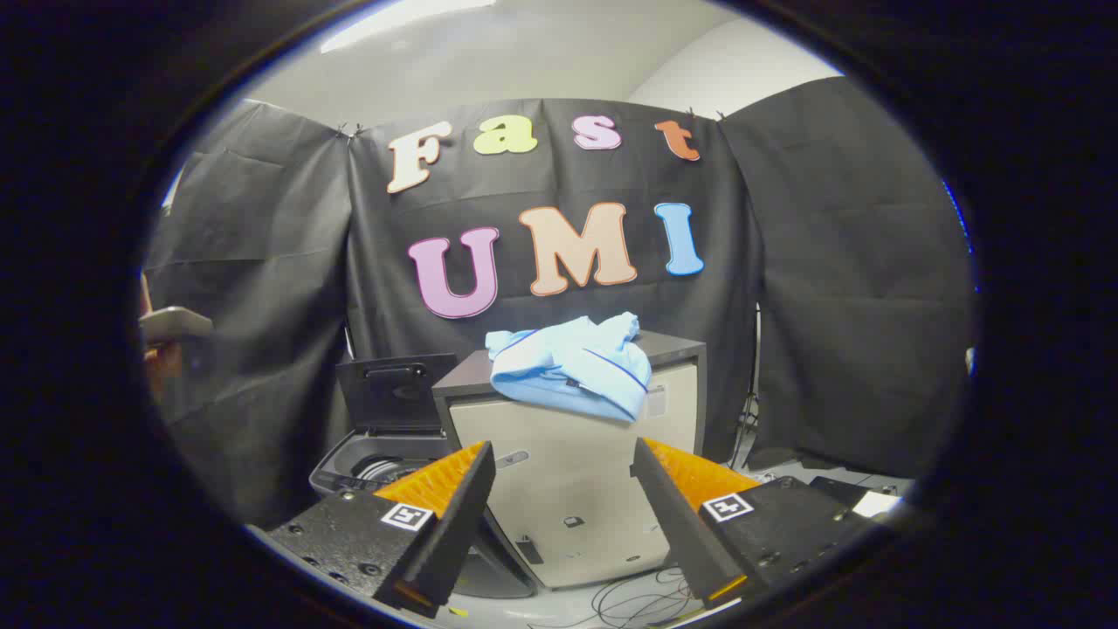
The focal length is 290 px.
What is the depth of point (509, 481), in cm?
35.2
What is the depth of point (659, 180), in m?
0.85
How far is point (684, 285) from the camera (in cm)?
89.6
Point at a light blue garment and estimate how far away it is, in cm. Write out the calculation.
Location: (569, 365)
Edge pixels: (491, 380), (649, 364)
Size in the image = √((649 - 491)² + (380 - 364)²) = 159 px
Real size ≈ 18.3 cm
Depth = focal length × real size / size in the image = 290 × 18.3 / 159 = 33.4 cm
